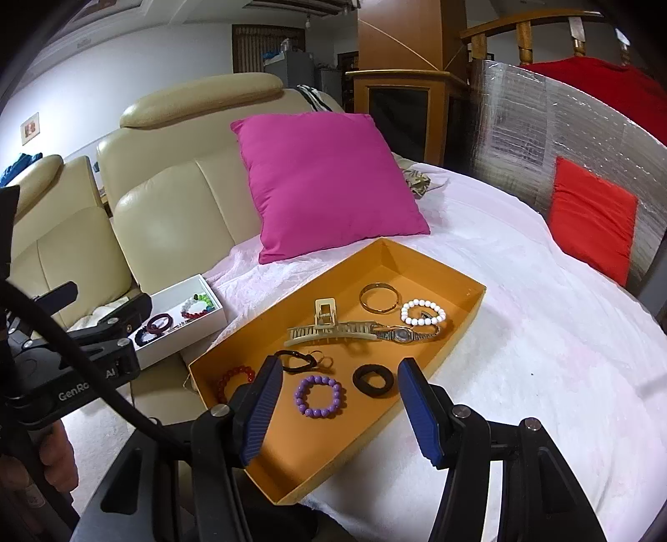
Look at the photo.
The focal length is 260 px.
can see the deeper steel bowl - no
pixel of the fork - not in the image
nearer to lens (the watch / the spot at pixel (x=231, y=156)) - the watch
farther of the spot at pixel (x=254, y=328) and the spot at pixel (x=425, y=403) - the spot at pixel (x=254, y=328)
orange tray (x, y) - (x=464, y=323)
